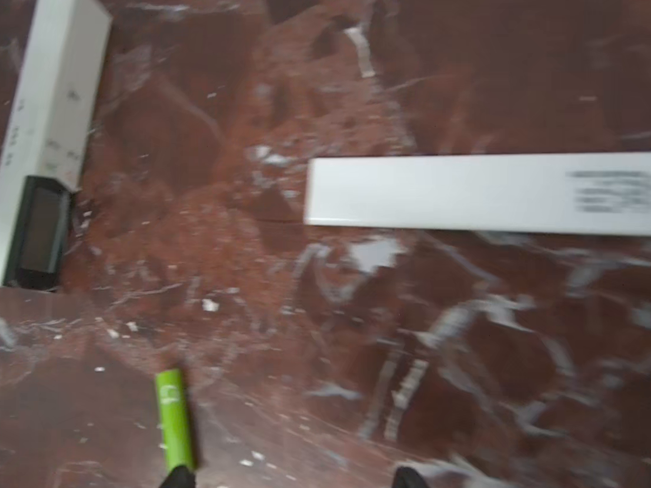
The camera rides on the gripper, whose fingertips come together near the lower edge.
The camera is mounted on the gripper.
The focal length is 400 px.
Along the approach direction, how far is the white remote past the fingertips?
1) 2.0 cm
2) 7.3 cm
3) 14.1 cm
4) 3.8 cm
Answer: 3)
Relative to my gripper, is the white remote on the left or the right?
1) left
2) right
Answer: 1)
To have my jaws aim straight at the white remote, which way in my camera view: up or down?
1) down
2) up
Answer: 2)
